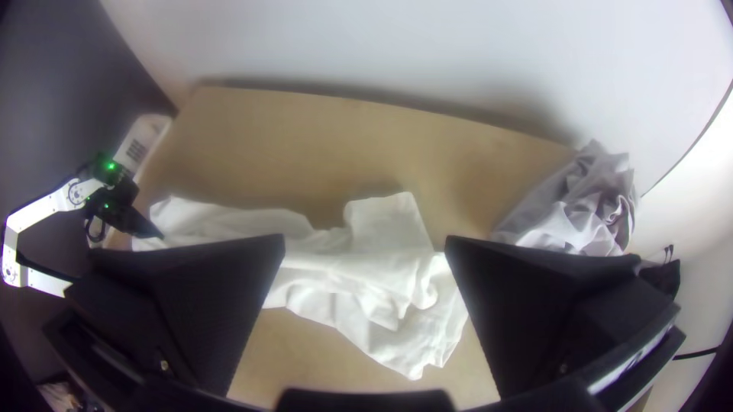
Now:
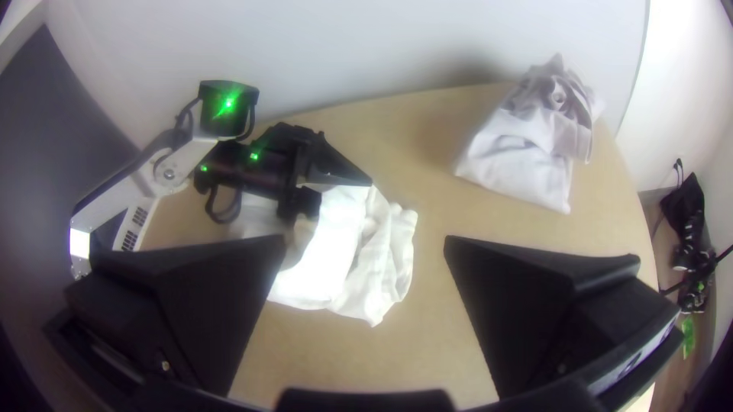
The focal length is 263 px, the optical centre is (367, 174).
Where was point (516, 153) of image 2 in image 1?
hidden
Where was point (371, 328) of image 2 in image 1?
[375, 368]
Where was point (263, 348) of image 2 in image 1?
[263, 358]
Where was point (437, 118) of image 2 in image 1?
[487, 165]
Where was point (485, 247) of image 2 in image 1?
on the gripper
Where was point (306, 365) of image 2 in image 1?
[306, 384]
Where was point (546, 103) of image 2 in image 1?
[599, 209]
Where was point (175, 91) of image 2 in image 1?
[198, 28]
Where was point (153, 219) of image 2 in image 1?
[149, 166]
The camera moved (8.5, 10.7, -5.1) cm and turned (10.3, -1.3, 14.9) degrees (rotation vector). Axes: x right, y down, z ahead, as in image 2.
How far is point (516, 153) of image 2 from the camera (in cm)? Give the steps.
In image 1: hidden, so can't triangulate
Depth by eye: about 28.6 cm
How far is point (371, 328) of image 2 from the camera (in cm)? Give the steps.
In image 1: (375, 368)
Lens distortion: too large to triangulate
Depth by eye: about 28.6 cm
